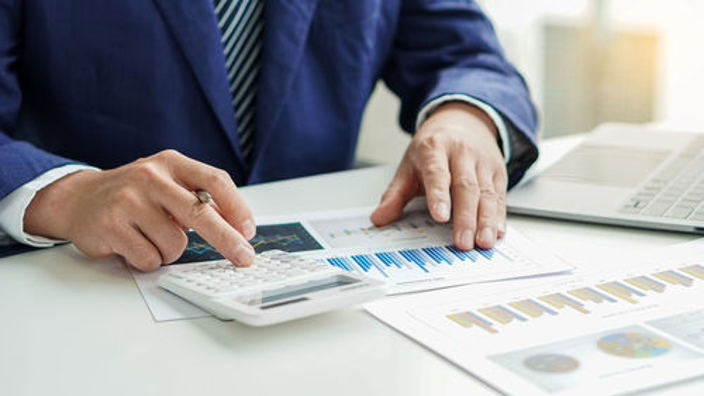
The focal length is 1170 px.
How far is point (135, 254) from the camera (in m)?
0.792
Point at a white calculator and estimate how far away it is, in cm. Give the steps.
Location: (268, 288)
Edge pixels: (158, 282), (383, 291)
Size in the image = sqrt((383 - 158)^2 + (291 - 282)^2) = 225 px
Actual size ≈ 14.0 cm
Depth = focal length * actual size / size in the image = 1170 * 14.0 / 225 = 72.8 cm
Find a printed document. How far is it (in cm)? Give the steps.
Location: (369, 252)
Edge pixels: (133, 269), (568, 265)
Size in the image = sqrt((568 - 133)^2 + (269 - 265)^2) = 435 px
Actual size ≈ 31.0 cm
Depth = focal length * actual size / size in the image = 1170 * 31.0 / 435 = 83.4 cm
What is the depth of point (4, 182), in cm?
85.9
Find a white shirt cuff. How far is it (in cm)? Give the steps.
Location: (475, 103)
Edge pixels: (428, 102), (507, 131)
Size in the image = sqrt((507 - 428)^2 + (131 - 102)^2) = 84 px
Actual size ≈ 7.7 cm
Depth = focal length * actual size / size in the image = 1170 * 7.7 / 84 = 107.2 cm
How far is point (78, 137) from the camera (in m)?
1.115
